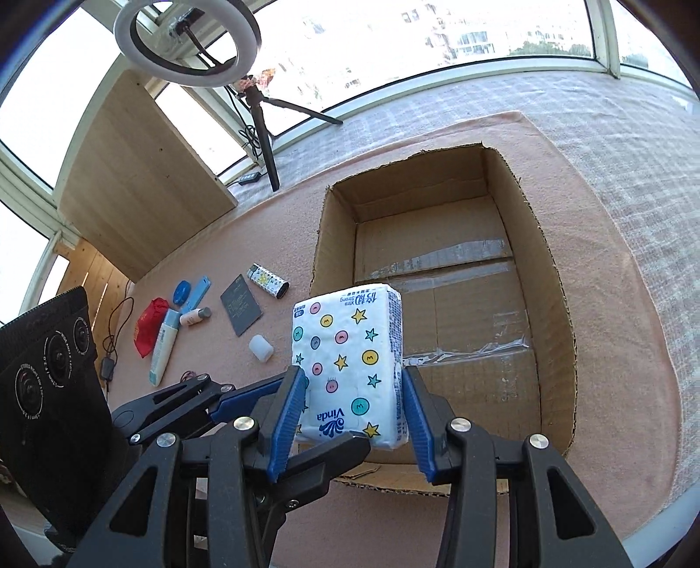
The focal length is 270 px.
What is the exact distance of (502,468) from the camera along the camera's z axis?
61mm

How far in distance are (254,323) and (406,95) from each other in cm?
49.9

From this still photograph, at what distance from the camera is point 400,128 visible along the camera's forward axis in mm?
364

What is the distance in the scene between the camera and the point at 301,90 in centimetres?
42.4

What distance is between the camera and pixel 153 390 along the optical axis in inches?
15.25

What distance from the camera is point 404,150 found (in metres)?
0.330

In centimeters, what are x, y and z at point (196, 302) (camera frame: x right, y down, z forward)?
(-26.4, -0.1, 40.6)

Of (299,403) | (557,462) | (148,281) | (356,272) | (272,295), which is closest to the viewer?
(557,462)

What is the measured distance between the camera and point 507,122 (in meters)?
0.270

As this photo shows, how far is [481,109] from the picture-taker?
30.7cm

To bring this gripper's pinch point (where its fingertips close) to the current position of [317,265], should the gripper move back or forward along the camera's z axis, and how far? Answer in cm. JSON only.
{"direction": "forward", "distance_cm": 9.0}

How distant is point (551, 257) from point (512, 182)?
0.075 meters

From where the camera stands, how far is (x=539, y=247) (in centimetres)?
14.6

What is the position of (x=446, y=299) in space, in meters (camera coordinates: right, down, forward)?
(0.080, -0.004, 0.218)

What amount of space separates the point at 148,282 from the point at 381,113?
728 millimetres

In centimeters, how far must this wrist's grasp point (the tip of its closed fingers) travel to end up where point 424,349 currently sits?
10.0

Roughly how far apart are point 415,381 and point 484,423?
107mm

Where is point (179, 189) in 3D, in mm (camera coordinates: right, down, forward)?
(-362, -240, 446)

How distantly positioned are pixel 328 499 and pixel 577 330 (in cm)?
25.3

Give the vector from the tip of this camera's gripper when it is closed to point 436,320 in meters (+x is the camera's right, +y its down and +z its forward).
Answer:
(0.070, -0.022, 0.086)

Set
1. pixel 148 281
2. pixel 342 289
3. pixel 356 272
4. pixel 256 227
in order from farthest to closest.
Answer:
pixel 148 281
pixel 256 227
pixel 356 272
pixel 342 289

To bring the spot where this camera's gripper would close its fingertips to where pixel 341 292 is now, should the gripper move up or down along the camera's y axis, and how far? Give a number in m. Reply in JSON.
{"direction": "up", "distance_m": 0.042}

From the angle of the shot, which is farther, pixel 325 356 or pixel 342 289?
pixel 342 289

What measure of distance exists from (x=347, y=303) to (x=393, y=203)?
0.597 feet

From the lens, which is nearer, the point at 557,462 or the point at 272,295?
the point at 557,462

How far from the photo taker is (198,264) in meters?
0.471

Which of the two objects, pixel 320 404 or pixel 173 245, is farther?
pixel 173 245
